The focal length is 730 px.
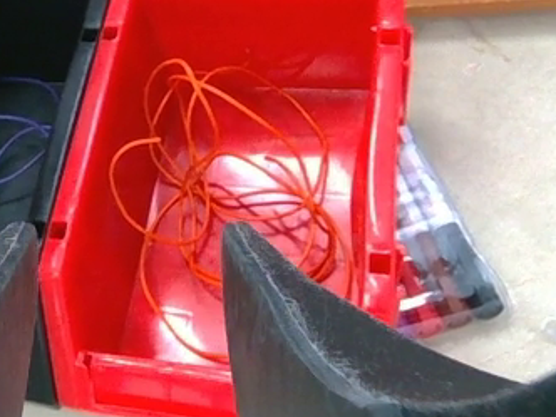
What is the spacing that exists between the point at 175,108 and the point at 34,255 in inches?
8.74

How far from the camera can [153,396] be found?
0.894 feet

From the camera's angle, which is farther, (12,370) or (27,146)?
(27,146)

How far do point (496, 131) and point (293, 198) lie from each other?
0.104 meters

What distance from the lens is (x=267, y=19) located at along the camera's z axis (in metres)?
0.313

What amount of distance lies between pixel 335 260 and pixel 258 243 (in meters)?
0.201

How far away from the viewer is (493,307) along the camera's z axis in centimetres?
32.5

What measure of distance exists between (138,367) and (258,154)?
12.7cm

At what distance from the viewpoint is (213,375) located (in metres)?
0.266

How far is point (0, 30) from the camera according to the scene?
0.339 m

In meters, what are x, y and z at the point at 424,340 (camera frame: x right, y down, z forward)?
(0.060, 0.056, 0.330)

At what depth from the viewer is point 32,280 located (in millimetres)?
132

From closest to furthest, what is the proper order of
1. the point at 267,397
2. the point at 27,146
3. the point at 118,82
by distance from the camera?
the point at 267,397, the point at 118,82, the point at 27,146

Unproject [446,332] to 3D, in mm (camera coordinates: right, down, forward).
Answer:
(69, 52, 331)

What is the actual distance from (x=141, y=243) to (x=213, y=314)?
0.046 meters

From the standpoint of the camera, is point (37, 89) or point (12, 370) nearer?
point (12, 370)

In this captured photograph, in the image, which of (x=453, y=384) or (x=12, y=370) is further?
(x=12, y=370)

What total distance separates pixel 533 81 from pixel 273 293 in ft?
1.010

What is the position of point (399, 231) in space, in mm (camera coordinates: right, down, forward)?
(51, 10, 337)

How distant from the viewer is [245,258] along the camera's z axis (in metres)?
0.122

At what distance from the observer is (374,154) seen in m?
0.261

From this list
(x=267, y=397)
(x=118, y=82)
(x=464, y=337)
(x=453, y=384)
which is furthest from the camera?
(x=464, y=337)

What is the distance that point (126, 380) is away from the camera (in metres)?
0.271
